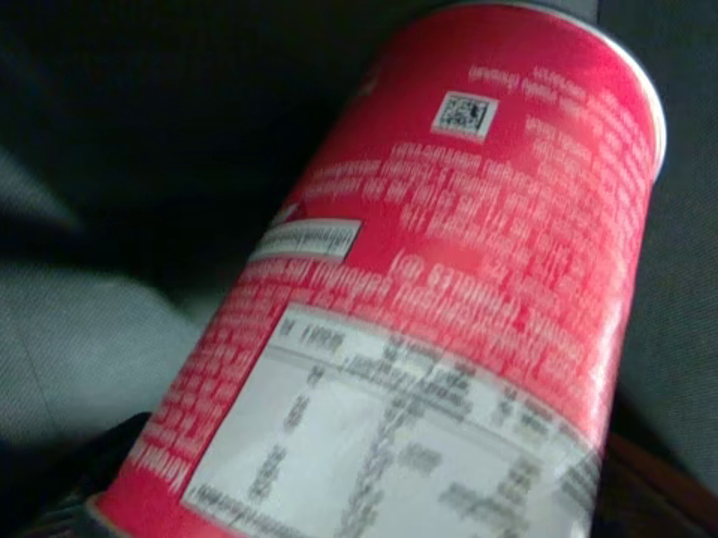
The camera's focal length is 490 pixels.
- Across and up/down, how far is the can from where the TCP is pointing, in centimetres? Number only. Positive means right and down.
= (+0.4, -2.9)
- distance camera the can
[centimetres] Number only.
= 6.2
